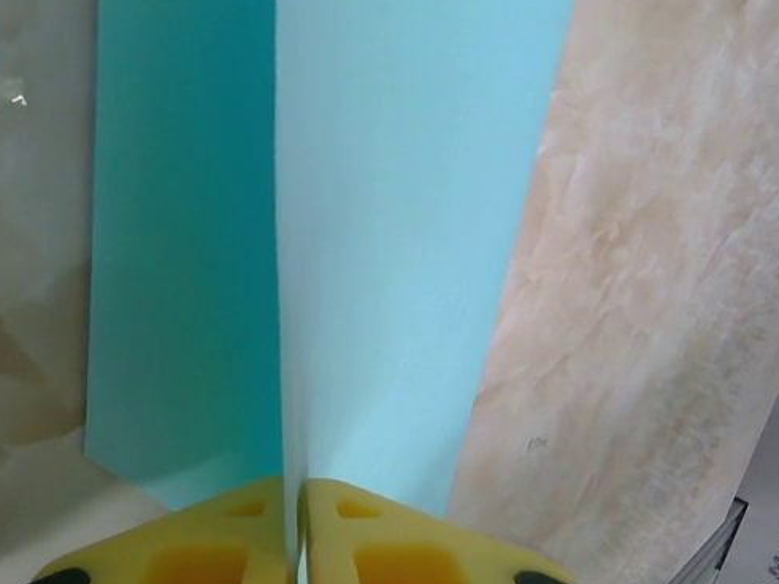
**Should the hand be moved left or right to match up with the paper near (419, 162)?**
Looks like right.

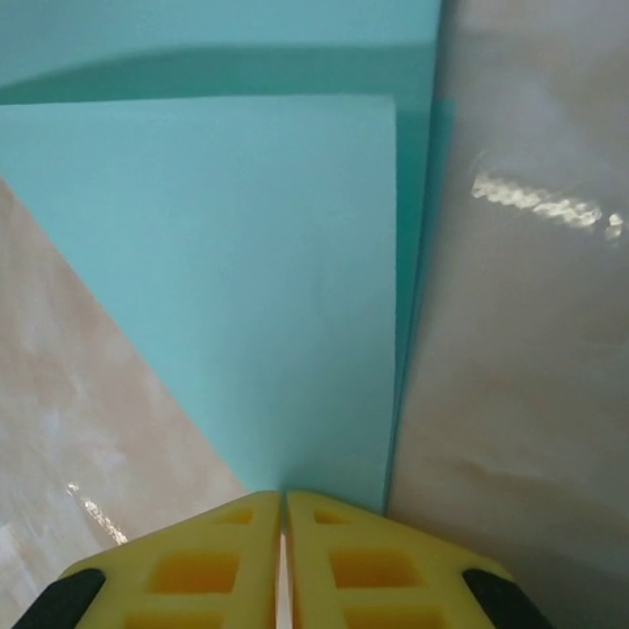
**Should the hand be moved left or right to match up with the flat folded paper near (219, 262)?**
Looks like left.

